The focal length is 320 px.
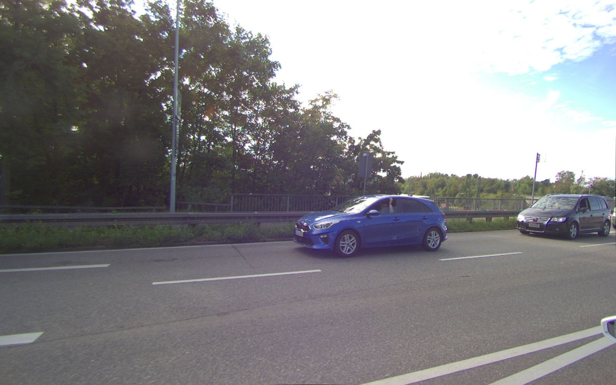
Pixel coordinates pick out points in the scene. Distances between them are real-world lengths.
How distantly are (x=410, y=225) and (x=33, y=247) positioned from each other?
9049 millimetres

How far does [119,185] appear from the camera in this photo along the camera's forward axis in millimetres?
13879

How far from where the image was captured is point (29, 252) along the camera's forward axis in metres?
7.06

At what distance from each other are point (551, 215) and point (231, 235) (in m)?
11.4

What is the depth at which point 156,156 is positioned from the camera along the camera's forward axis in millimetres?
12293

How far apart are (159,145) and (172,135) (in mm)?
987

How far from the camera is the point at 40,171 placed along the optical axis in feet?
40.2

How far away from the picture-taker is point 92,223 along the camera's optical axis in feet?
26.9

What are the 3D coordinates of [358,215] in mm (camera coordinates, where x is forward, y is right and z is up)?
(7478, 1130, -460)

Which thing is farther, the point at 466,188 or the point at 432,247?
the point at 466,188

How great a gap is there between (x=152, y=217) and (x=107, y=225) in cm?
113

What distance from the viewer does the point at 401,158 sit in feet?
61.0

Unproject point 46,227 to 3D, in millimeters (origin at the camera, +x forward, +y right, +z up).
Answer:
(8036, -6709, -806)

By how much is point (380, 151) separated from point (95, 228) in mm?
13876

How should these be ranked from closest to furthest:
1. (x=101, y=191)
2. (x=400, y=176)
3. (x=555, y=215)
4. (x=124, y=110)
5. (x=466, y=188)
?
(x=555, y=215) → (x=101, y=191) → (x=124, y=110) → (x=400, y=176) → (x=466, y=188)

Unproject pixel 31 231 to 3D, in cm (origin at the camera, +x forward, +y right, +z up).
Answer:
(757, -668, -85)

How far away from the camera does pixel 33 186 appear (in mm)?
12573

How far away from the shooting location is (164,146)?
1270 centimetres

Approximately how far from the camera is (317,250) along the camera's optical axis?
25.7ft

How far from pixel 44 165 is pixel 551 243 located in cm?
1818

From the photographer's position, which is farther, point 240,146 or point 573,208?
point 240,146

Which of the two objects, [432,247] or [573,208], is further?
[573,208]

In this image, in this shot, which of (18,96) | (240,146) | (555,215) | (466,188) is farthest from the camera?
(466,188)
